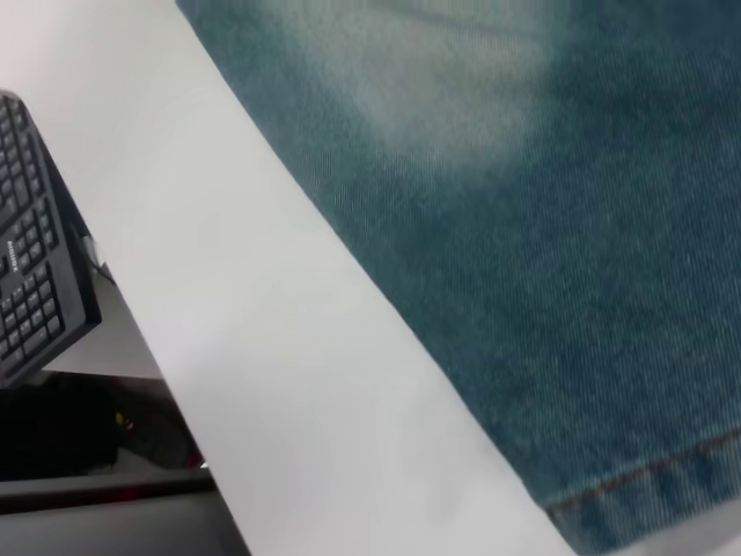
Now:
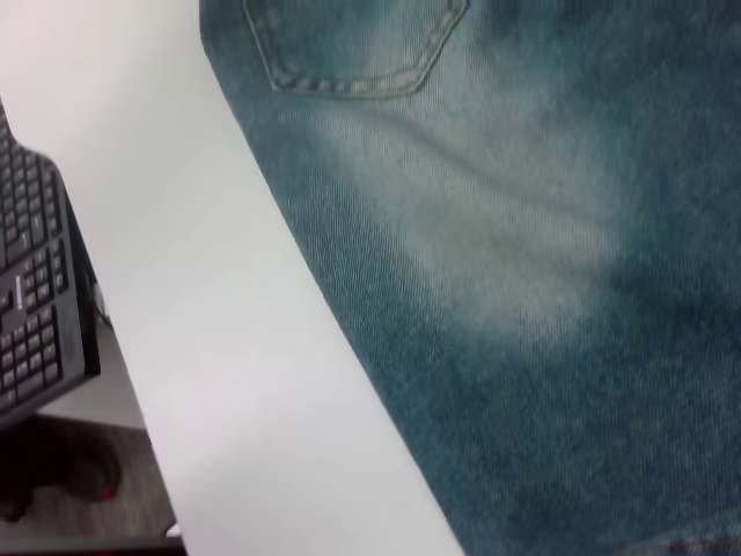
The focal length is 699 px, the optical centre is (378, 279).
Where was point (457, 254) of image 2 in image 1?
[406, 98]
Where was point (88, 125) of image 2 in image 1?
[43, 51]
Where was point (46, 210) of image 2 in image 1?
[27, 172]
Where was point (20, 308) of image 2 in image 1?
[15, 270]
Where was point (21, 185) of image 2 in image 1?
[1, 153]
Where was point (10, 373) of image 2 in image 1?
[15, 333]
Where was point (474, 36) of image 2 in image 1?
out of view
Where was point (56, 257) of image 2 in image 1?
[43, 215]
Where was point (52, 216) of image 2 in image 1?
[34, 176]
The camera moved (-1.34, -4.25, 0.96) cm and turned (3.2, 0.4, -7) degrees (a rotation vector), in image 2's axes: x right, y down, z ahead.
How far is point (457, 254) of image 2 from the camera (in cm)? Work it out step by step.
Match in image 1: (406, 98)
Lens distortion: small
Without the rotation = (406, 98) rotated by (-3.2, -0.4, 7) degrees = (420, 143)
Shift in y = 143 - 254 = -111 px
Pixels from centre = 143 - 279 = -136 px
Depth = (focal length * move down - pixels from centre * move ahead) / shift = (699 * (-4.25) - (-136) * 0.96) / (-111) = (-2970.75 - (-130.56)) / (-111) = -2840.19 / (-111) = 25.6 cm
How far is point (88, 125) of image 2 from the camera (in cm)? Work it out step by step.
Match in image 1: (43, 51)
Lens distortion: small
Without the rotation = (43, 51) rotated by (-3.2, -0.4, 7) degrees = (71, 54)
Shift in y = 54 - 125 = -71 px
Pixels from centre = 54 - 279 = -225 px
Depth = (focal length * move down - pixels from centre * move ahead) / shift = (699 * (-4.25) - (-225) * 0.96) / (-71) = (-2970.75 - (-216)) / (-71) = -2754.75 / (-71) = 38.8 cm
